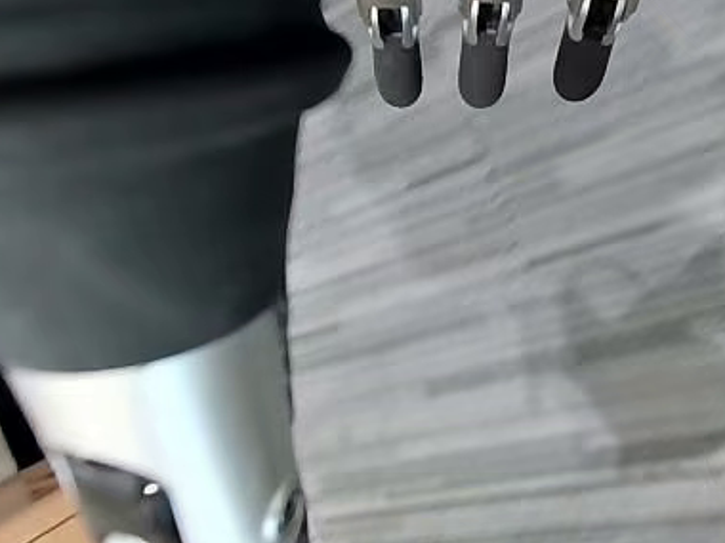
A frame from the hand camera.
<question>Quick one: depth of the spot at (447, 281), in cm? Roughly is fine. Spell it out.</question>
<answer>seventy-four centimetres</answer>
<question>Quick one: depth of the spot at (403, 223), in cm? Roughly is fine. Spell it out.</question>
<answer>seventy-six centimetres</answer>
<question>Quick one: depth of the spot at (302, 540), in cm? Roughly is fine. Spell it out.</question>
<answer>eleven centimetres</answer>
